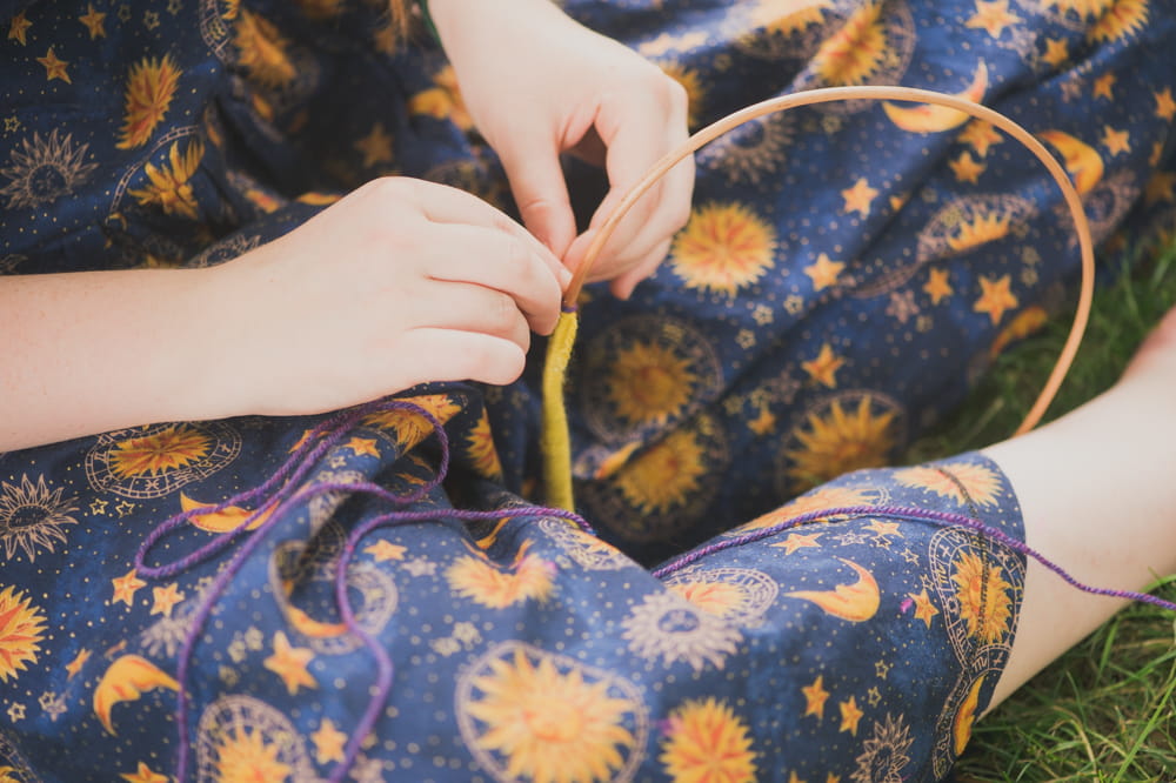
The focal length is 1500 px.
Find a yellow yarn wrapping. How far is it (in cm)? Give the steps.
Location: (559, 414)
Opposite edges: (556, 506), (561, 313)
Size in the image = √((561 − 556)² + (506 − 313)²) = 193 px
Physical size ≈ 7.0 cm
Depth = focal length × physical size / size in the image = 1500 × 7.0 / 193 = 54.4 cm
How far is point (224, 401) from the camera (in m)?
0.481
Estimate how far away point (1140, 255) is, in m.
0.706
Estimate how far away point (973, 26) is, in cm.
59.9
